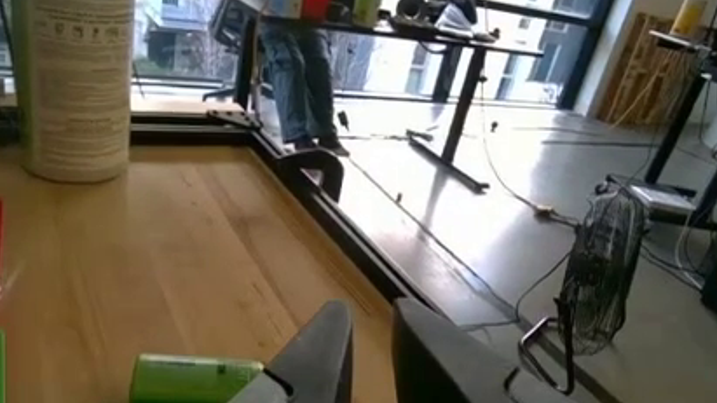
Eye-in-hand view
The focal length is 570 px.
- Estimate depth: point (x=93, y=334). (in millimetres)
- 379 millimetres
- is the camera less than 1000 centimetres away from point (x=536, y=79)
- yes
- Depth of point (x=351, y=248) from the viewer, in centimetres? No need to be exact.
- 56 centimetres
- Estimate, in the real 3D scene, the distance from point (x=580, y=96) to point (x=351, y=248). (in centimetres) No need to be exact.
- 497 centimetres
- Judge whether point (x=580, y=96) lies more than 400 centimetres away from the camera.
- yes
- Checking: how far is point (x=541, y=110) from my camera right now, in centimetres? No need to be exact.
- 512 centimetres
